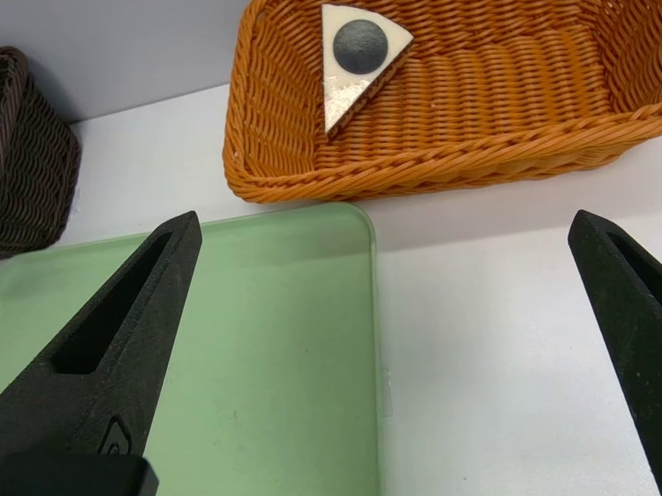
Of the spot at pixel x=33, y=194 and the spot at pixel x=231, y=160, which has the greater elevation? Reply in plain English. Of the spot at pixel x=33, y=194 and the spot at pixel x=231, y=160, the spot at pixel x=231, y=160 is higher.
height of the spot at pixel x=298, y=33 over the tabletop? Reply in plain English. Measured up from the tabletop, the spot at pixel x=298, y=33 is at 5.9 centimeters.
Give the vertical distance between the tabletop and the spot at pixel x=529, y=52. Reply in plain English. The spot at pixel x=529, y=52 is 1.5 centimeters above the tabletop.
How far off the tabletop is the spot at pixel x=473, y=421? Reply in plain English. Measured up from the tabletop, the spot at pixel x=473, y=421 is at 0.0 centimeters.
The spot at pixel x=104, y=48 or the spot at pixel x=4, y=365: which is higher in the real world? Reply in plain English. The one that's higher is the spot at pixel x=104, y=48.
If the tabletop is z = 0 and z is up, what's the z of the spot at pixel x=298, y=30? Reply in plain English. The spot at pixel x=298, y=30 is 6.2 centimeters above the tabletop.
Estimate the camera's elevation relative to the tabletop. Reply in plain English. The camera is 32.3 centimeters above the tabletop.
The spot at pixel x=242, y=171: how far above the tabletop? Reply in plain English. The spot at pixel x=242, y=171 is 8.8 centimeters above the tabletop.
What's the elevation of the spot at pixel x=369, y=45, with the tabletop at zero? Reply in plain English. Relative to the tabletop, the height of the spot at pixel x=369, y=45 is 7.1 centimeters.
